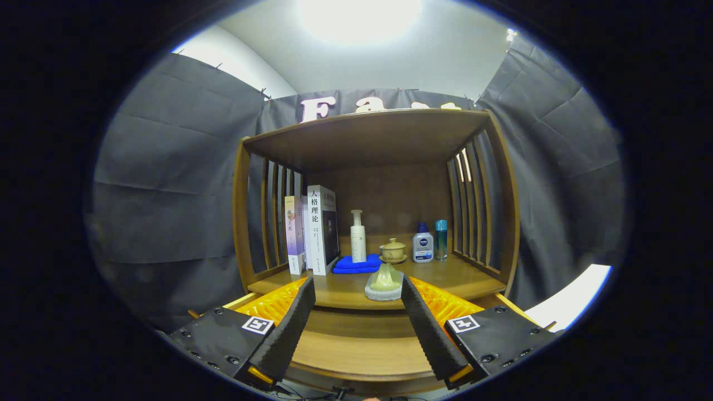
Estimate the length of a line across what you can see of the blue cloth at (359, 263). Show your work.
Physical size ≈ 12.6 cm
Edges: (334, 266), (381, 262)
Size in pixels = √((381 − 334)² + (266 − 262)²) = 47 px
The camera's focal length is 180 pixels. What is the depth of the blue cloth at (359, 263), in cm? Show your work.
Depth = focal length × physical size ÷ size in pixels = 180 × 12.6 ÷ 47 = 48.3 cm
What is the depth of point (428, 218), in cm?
60.0
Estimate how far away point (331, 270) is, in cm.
46.6
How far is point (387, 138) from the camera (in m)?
0.40
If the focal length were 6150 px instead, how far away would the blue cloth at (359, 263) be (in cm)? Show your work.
Depth = focal length × physical size ÷ size in pixels = 6150 × 12.6 ÷ 47 = 1648.7 cm
